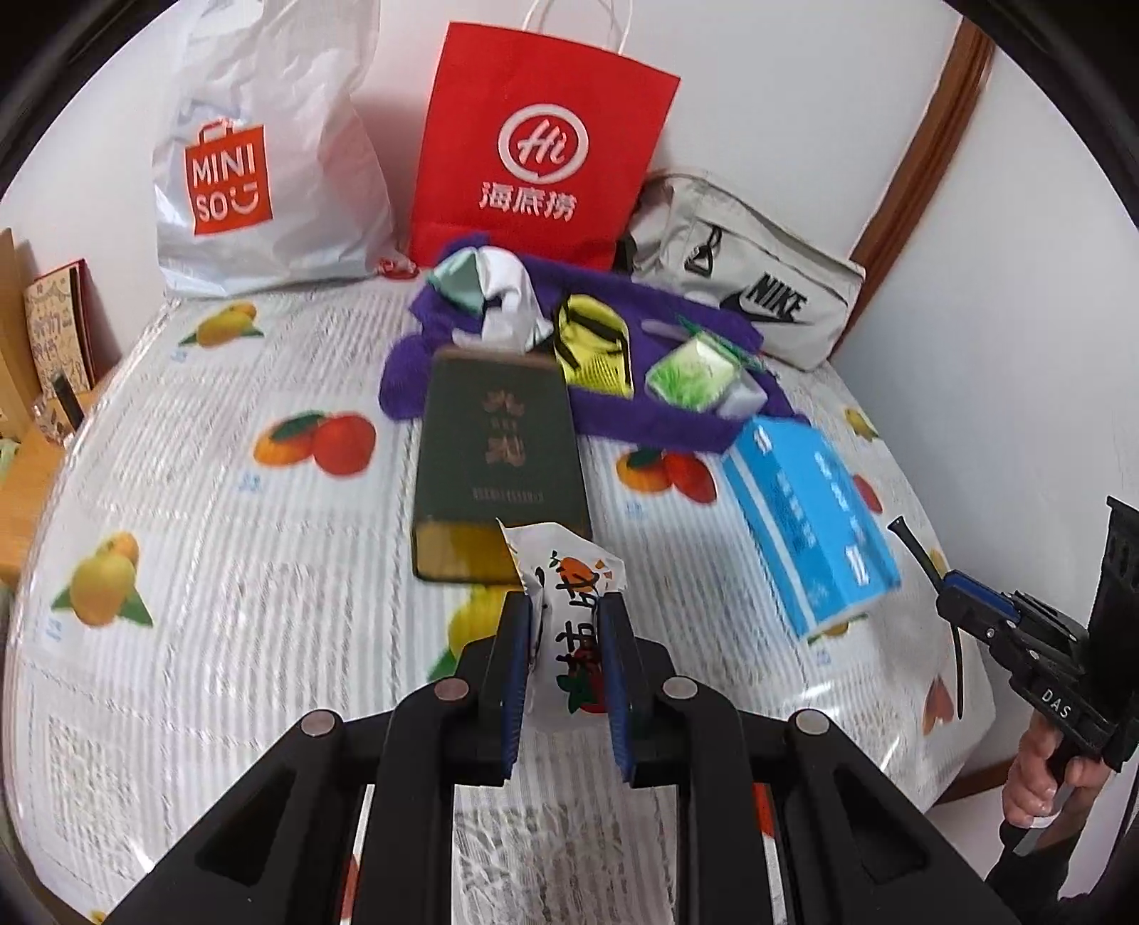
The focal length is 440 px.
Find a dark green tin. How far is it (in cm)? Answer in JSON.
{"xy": [499, 456], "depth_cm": 19.7}
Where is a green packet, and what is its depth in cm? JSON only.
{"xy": [691, 371], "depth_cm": 34.0}
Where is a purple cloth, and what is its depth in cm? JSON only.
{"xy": [641, 420], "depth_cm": 30.6}
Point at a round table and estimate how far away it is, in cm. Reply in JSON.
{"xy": [214, 570], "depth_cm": 17.8}
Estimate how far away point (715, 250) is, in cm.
41.6
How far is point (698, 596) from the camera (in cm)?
26.0
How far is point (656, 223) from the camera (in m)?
0.424
